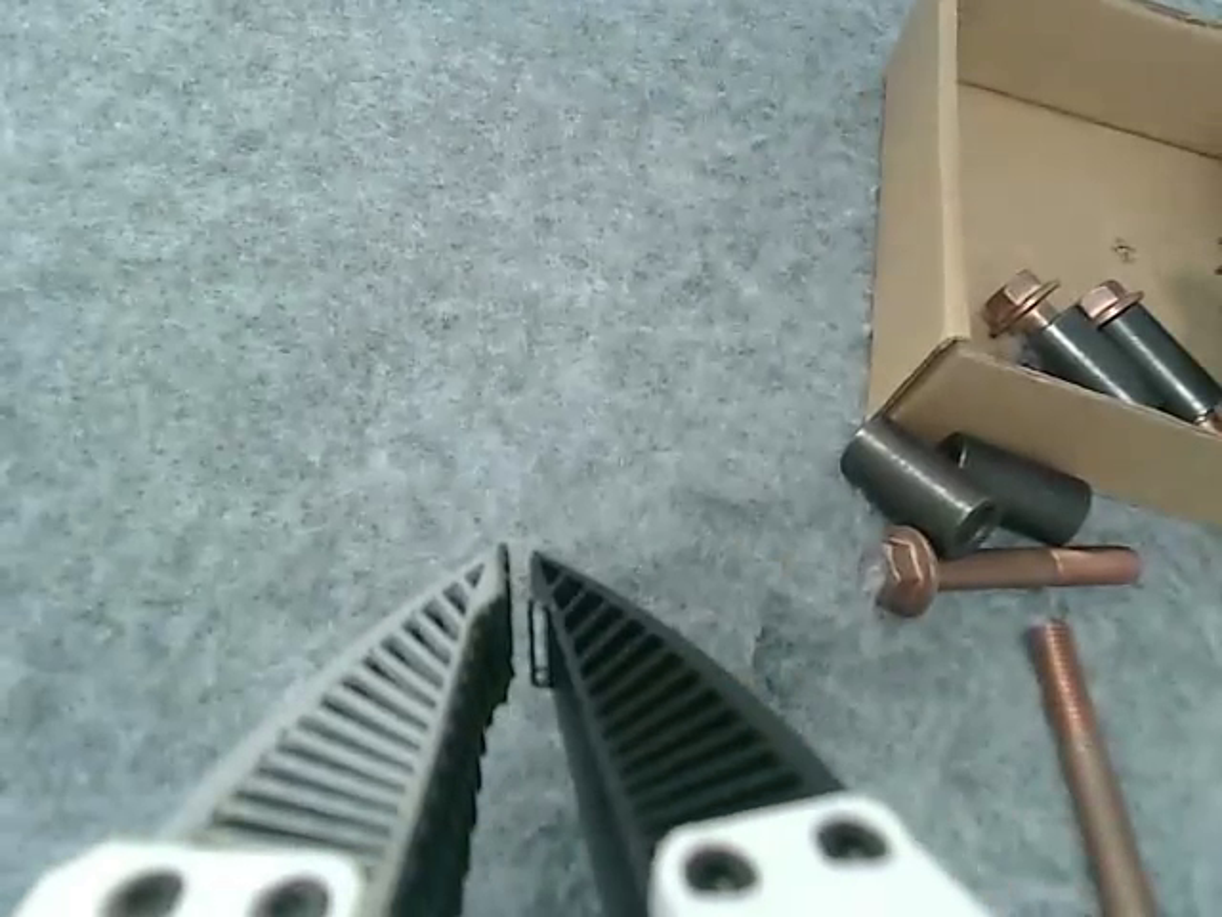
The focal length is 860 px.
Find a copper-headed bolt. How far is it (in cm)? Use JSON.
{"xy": [1020, 306], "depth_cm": 22.8}
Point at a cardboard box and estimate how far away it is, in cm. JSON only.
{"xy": [1054, 125], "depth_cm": 27.7}
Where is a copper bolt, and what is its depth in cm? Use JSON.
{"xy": [1104, 822], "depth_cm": 17.3}
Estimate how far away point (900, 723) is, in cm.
17.9
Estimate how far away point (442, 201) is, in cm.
22.8
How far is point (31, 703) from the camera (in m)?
0.154
